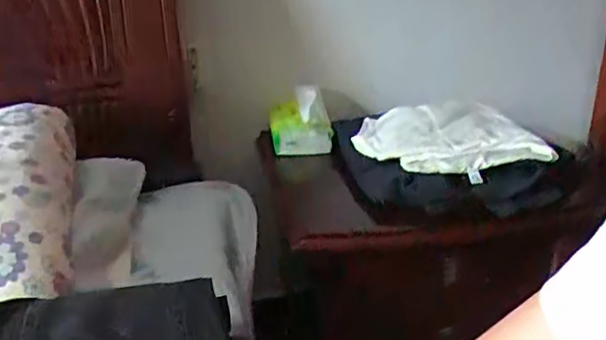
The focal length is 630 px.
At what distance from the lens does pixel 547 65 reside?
1.468 meters

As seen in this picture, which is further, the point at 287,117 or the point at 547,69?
the point at 547,69

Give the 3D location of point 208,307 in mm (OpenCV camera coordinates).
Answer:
(-97, 141, 648)

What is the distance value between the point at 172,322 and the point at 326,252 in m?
0.279

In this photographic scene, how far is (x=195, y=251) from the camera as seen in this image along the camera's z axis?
93.7 centimetres

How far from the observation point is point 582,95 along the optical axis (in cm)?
152.7

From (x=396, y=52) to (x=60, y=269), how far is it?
31.32 inches

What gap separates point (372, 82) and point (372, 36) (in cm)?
10.1

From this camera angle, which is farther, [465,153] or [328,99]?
[328,99]

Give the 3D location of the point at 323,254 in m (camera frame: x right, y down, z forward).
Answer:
(0.027, 0.114, 0.850)

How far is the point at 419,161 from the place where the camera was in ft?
3.175

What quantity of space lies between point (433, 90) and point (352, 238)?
1.883 feet

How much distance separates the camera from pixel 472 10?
1.351 m

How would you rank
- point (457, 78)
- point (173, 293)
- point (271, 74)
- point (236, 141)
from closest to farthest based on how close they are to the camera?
1. point (173, 293)
2. point (271, 74)
3. point (236, 141)
4. point (457, 78)

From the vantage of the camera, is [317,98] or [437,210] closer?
[437,210]

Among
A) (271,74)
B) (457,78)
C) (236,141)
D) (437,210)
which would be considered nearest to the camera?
(437,210)

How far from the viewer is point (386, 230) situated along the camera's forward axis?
0.872 meters

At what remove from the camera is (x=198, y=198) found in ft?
3.246

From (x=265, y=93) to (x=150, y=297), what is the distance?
58.5cm

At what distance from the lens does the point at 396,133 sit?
1.031 metres

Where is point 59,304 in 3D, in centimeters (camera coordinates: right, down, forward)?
(-22.6, 12.5, 58.8)

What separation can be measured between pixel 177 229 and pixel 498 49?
0.881 meters

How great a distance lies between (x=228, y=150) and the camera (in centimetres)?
122.6
